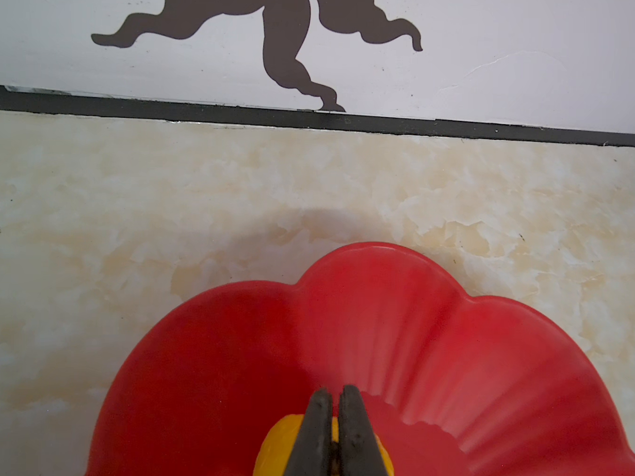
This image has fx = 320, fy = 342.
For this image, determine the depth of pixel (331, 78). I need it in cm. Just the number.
27.5
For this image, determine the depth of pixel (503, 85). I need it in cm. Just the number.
30.8
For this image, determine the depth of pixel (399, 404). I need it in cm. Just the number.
17.0
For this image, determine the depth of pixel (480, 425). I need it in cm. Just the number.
16.4
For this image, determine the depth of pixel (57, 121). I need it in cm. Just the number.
21.1
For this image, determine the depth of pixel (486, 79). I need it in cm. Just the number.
30.0
